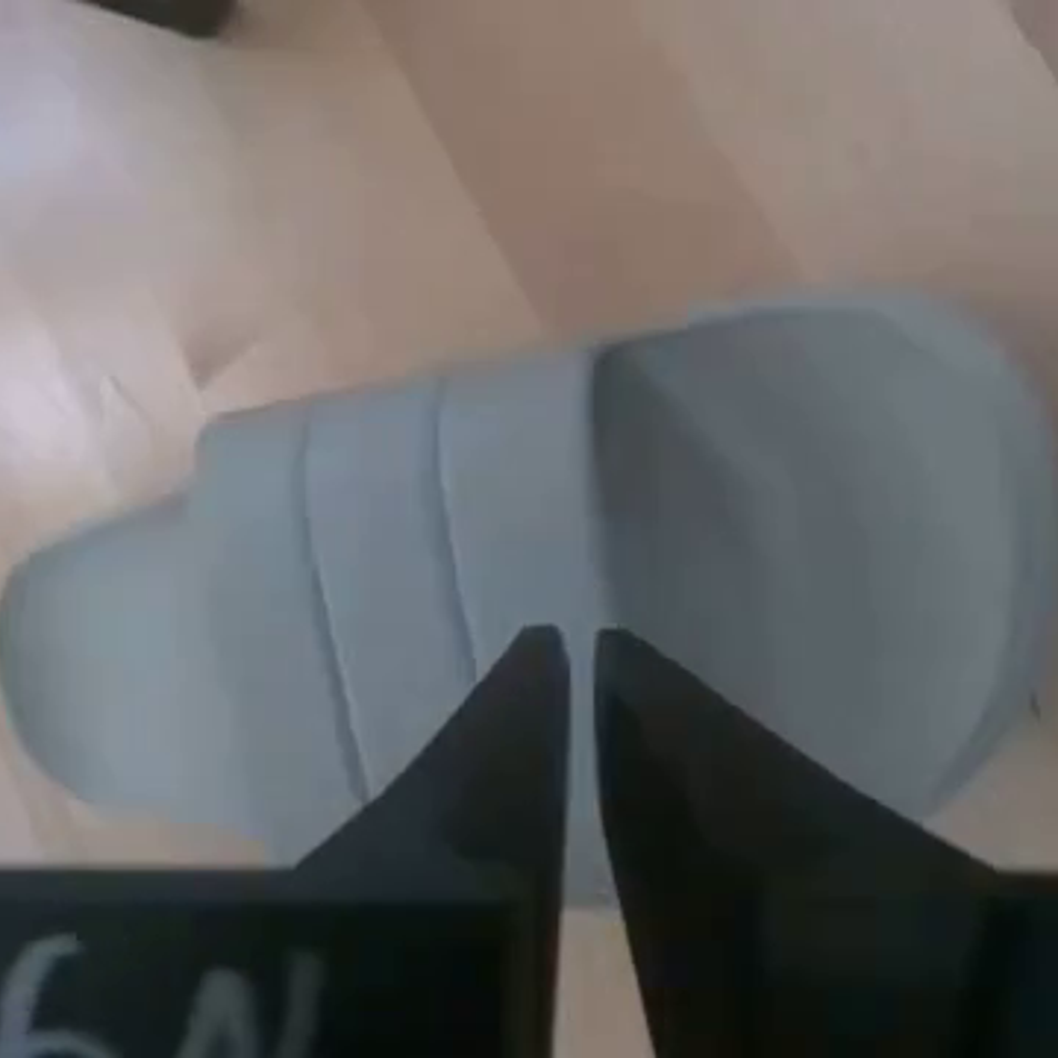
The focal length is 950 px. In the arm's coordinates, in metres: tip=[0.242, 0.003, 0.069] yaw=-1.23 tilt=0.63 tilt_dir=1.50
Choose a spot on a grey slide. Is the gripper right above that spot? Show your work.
Grey slide: at (745, 483)
Where the gripper would land: (718, 618)
Error right in the image ~ 0.001 m
Error up in the image ~ 0.021 m
Image right, in the arm's axes = (cos(yaw), sin(yaw)) = (cos(-1.23), sin(-1.23)) = (0.334, -0.942)
Image up, in the arm's axes = (-sin(yaw), cos(yaw)) = (0.942, 0.334)
Move = error right * image right + error up * image up = 0.001 * (0.334, -0.942) + 0.021 * (0.942, 0.334) = (0.020, 0.006) m
Goal = tip + move = (0.242, 0.003) + (0.020, 0.006) = (0.262, 0.009) m
Distance to move = sqrt(0.020**2 + 0.006**2) = 0.021 m
Lined up (within 0.02 m)? 0.021 >= 0.02, so no
